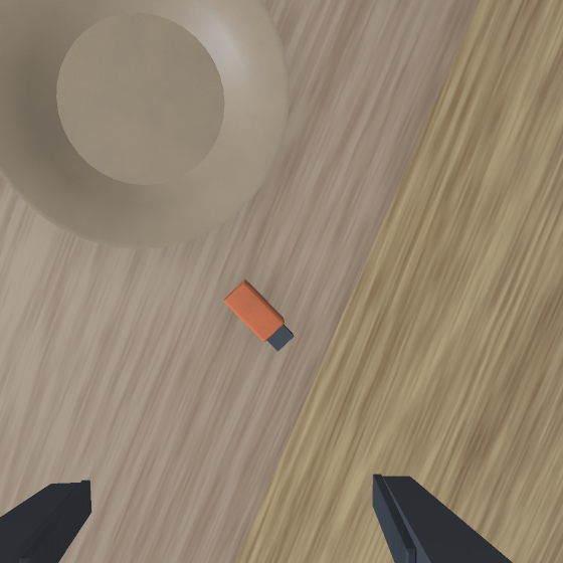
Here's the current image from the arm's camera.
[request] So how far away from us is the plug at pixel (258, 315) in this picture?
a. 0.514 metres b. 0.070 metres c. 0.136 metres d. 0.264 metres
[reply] d. 0.264 metres
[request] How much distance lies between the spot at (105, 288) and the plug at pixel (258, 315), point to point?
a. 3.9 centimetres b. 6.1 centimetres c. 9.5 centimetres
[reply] c. 9.5 centimetres
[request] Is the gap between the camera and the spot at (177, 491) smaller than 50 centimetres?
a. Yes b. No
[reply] a. Yes
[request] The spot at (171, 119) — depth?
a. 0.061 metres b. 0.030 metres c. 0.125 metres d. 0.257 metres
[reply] d. 0.257 metres
